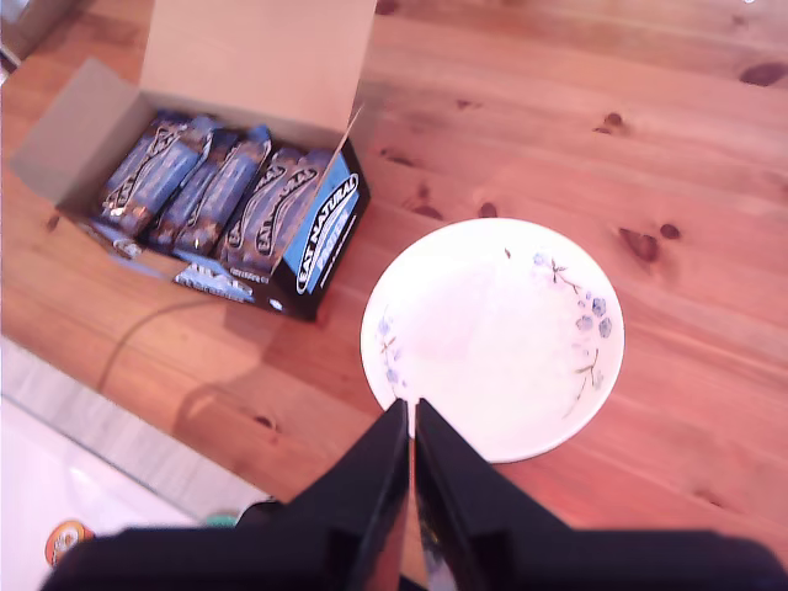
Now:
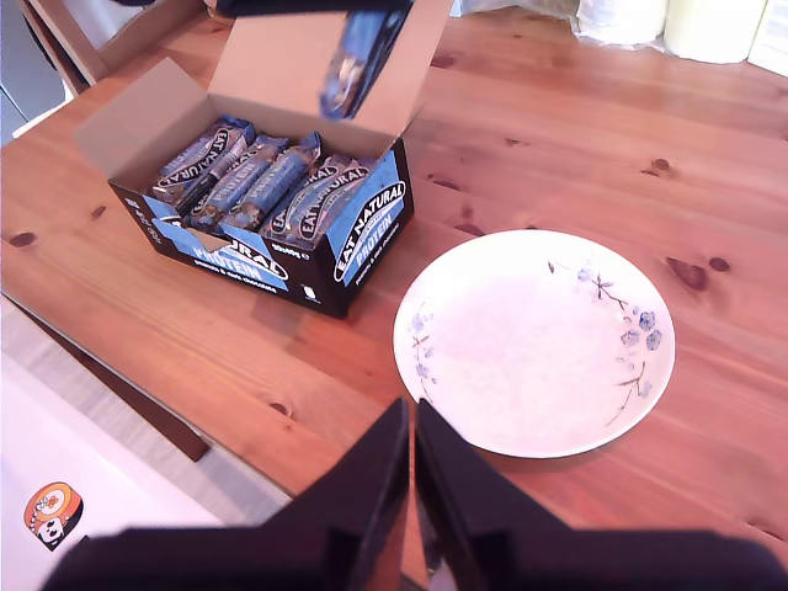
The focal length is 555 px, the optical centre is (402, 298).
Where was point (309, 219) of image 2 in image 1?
[264, 235]
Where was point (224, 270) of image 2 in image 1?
[189, 282]
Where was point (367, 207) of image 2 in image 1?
[320, 213]
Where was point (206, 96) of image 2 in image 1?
[138, 95]
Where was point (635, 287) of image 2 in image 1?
[588, 272]
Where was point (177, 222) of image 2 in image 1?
[134, 245]
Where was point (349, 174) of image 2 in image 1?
[298, 177]
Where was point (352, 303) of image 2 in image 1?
[320, 306]
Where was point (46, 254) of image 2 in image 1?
[8, 274]
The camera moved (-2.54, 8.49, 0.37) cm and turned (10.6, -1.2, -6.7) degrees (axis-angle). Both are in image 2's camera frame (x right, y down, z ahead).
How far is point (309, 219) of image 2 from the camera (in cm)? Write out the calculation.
Same point in image 1: (264, 235)
Lens distortion: small
Without the rotation = (264, 235) rotated by (-10.6, 1.2, 6.7) degrees = (279, 323)
Disparity in y = 323 − 219 = 104 px
Pixels from centre = 323 − 298 = 25 px
Depth = (focal length × move down − pixels from centre × move ahead) / disparity = (555 × 8.49 − 25 × 0.37) / 104 = (4711.95 − 9.25) / 104 = 4702.7 / 104 = 45.2 cm
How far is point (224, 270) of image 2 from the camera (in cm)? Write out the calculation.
Same point in image 1: (189, 282)
Lens distortion: small
Without the rotation = (189, 282) rotated by (-10.6, 1.2, 6.7) degrees = (198, 361)
Disparity in y = 361 − 270 = 91 px
Pixels from centre = 361 − 298 = 63 px
Depth = (focal length × move down − pixels from centre × move ahead) / disparity = (555 × 8.49 − 63 × 0.37) / 91 = (4711.95 − 23.31) / 91 = 4688.64 / 91 = 51.5 cm
